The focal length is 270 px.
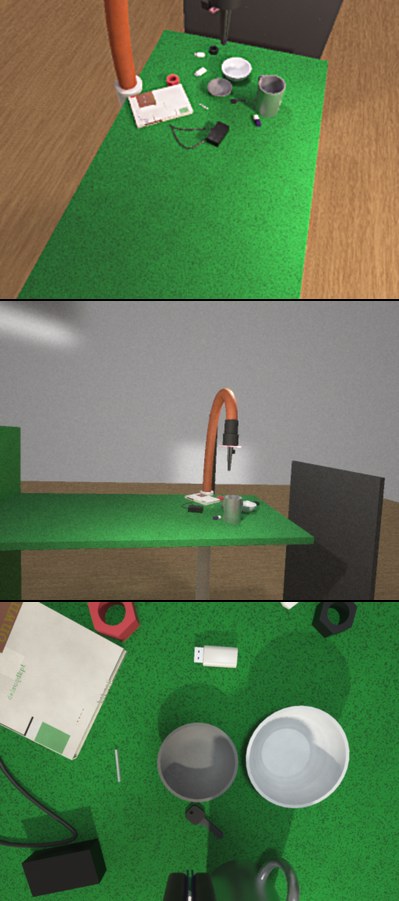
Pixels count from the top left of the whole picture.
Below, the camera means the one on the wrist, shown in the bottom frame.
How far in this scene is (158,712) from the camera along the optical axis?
279mm

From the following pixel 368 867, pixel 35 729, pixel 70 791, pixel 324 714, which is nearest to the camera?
pixel 324 714

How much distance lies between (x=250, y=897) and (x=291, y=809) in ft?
0.342

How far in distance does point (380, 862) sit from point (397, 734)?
149 millimetres

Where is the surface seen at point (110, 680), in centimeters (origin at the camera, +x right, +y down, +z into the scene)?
(-8.9, -7.2, 27.2)

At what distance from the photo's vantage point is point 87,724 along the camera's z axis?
267 mm

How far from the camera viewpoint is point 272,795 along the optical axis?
26.6cm

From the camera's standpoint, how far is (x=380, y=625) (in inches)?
10.67

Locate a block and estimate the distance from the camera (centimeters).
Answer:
(65, 867), 27.8 centimeters

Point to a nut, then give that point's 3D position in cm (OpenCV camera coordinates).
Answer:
(118, 630), at (-7.4, -11.1, 24.7)

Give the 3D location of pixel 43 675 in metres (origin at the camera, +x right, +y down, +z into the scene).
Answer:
(-0.149, -0.073, 0.259)

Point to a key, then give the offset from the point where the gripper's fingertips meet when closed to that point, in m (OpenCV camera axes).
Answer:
(201, 820), offset (0.006, 0.030, 0.205)

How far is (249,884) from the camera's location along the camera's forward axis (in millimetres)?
263

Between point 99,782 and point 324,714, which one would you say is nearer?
point 324,714

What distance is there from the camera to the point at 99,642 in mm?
256

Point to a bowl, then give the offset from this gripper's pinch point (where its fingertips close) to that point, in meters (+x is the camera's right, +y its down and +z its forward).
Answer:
[197, 762], offset (0.001, -0.034, 0.194)

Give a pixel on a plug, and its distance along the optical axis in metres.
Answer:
(216, 656), 0.263 metres

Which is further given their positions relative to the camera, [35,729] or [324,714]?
[35,729]

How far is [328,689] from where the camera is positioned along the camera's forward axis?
11.02 inches

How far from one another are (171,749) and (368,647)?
22.5 centimetres

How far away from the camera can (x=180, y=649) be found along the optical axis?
10.64 inches

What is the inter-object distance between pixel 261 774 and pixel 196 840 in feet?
0.341
